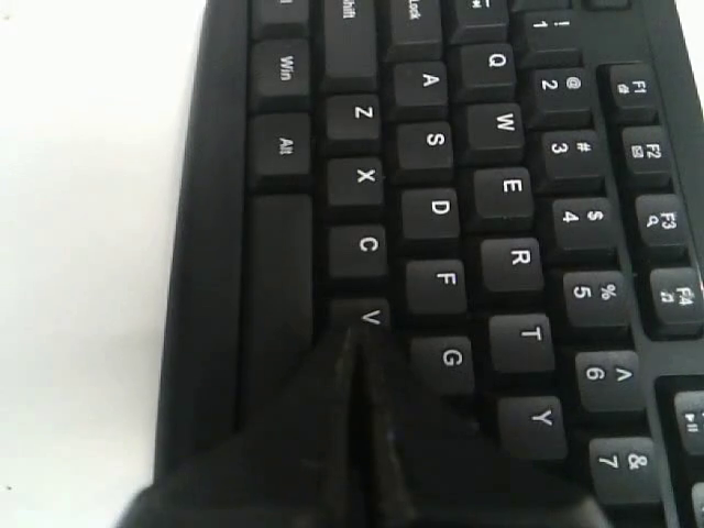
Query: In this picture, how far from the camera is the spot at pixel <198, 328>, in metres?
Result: About 0.136 m from the camera.
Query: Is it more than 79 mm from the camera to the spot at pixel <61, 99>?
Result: Yes.
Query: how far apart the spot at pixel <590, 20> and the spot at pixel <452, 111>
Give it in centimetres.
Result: About 5.1 cm.
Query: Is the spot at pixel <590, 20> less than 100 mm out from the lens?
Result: No.
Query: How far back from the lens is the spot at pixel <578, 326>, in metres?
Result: Approximately 0.130 m.
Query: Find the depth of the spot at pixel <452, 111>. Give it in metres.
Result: Approximately 0.151 m.
